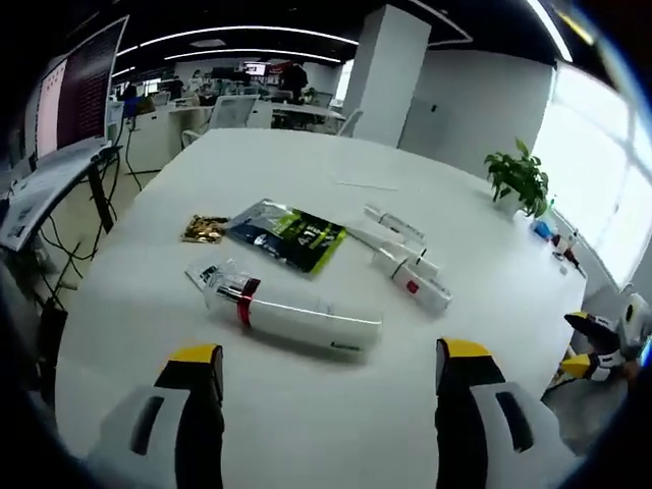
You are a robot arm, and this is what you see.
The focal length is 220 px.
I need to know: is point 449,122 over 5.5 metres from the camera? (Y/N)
N
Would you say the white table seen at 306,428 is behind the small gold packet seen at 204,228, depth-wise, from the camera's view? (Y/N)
N
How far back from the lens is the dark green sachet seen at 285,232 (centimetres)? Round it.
Approximately 31 centimetres.
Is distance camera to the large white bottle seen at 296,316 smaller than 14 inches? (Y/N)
Y
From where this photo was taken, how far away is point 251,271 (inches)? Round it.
Roughly 10 inches.
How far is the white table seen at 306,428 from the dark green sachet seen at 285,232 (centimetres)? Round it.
Roughly 25 centimetres.
